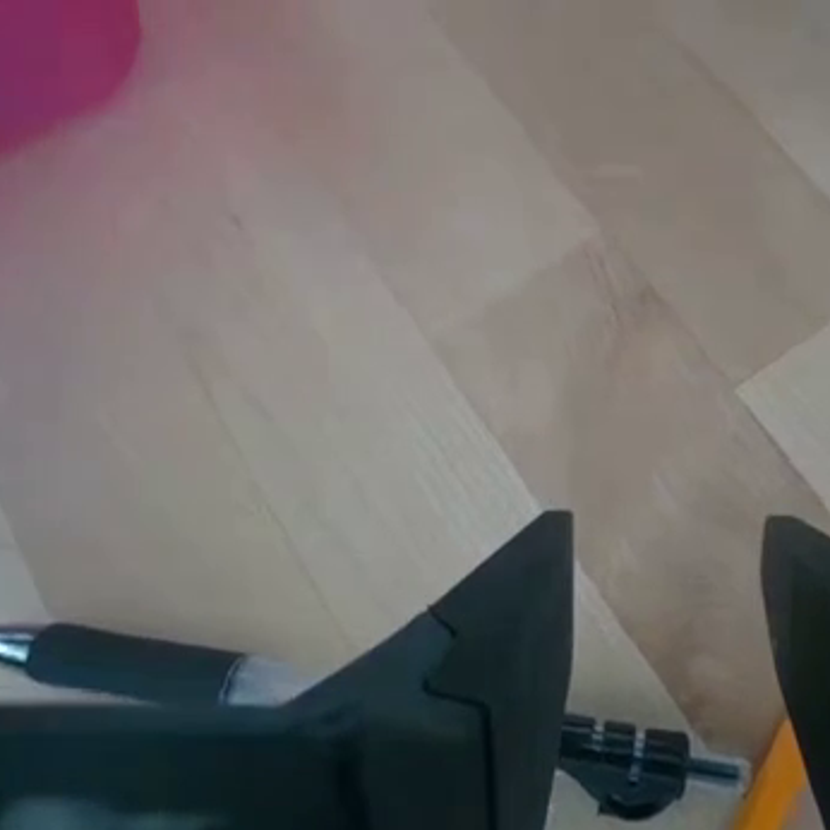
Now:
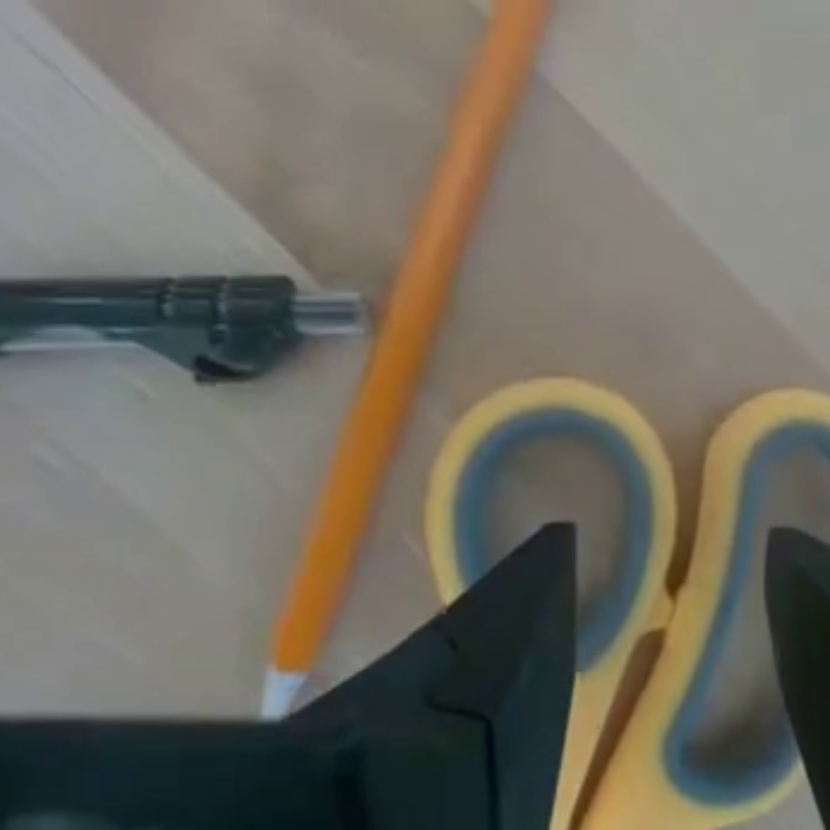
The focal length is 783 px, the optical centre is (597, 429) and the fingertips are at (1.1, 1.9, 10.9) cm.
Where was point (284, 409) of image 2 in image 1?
out of view
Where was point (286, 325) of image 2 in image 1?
[681, 778]
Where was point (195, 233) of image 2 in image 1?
[610, 675]
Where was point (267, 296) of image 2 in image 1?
[671, 750]
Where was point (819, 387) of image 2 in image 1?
out of view
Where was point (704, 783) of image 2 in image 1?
out of view
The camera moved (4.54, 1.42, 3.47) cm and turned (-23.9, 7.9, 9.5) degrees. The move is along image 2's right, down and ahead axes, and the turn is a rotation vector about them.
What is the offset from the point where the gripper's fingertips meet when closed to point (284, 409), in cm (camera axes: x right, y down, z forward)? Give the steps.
Match in image 1: out of view, so can't triangulate
Depth ≈ 12.0 cm
Right of the camera = (x - centre x) * depth / focal length = (284 - 597) * 12.0 / 783 = -4.8 cm
Down from the camera = (y - centre y) * depth / focal length = (409 - 429) * 12.0 / 783 = -0.3 cm
From the fingertips = (right, down, depth) - fingertips = (-4.8, -0.3, 12.0) - (1.1, 1.9, 10.9) = (-5.9, -2.2, 1.1) cm
Would the fingertips close on that exact spot? no
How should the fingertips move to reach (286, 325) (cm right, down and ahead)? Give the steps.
Match in image 1: (681, 778)
Lens distortion: small
Without the rotation = (681, 778) rotated by (23.9, -7.9, -9.5) degrees = (595, 422)
Parallax in x = 595 - 286 = 309 px
Pixels from centre = 595 - 597 = -2 px
Depth = (focal length * move right - pixels from centre * move ahead) / parallax = (783 * 4.54 - (-2) * 3.47) / 309 = (3554.82 - (-6.94)) / 309 = 3561.76 / 309 = 11.5 cm
Right of the camera = (x - centre x) * depth / focal length = (286 - 597) * 11.5 / 783 = -4.6 cm
Down from the camera = (y - centre y) * depth / focal length = (325 - 429) * 11.5 / 783 = -1.5 cm
From the fingertips = (right, down, depth) - fingertips = (-4.6, -1.5, 11.5) - (1.1, 1.9, 10.9) = (-5.7, -3.4, 0.6) cm
Would the fingertips close on that exact spot? no
